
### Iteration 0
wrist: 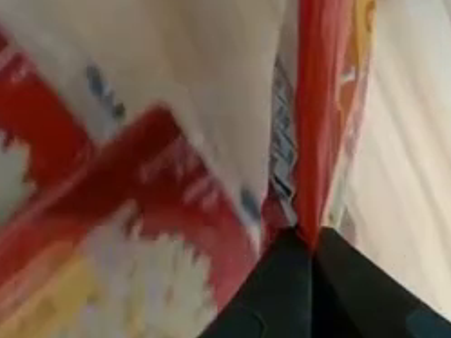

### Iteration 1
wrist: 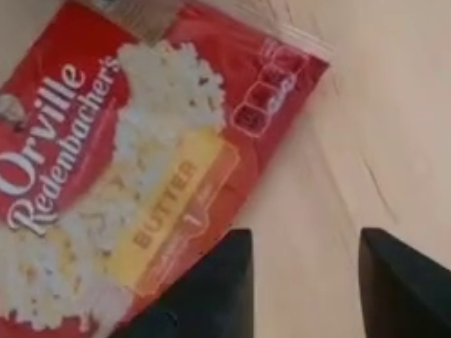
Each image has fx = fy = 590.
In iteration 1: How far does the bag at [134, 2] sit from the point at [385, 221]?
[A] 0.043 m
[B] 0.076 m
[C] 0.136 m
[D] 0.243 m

C

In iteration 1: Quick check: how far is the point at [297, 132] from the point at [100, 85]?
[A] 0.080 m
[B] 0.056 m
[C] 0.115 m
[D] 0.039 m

A

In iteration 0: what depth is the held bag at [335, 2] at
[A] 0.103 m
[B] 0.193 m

A

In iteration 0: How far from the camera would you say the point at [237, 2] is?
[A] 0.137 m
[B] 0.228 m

B

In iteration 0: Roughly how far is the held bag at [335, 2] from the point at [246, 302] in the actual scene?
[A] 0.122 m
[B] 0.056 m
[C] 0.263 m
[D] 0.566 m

B

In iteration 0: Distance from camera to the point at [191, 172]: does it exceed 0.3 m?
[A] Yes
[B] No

B

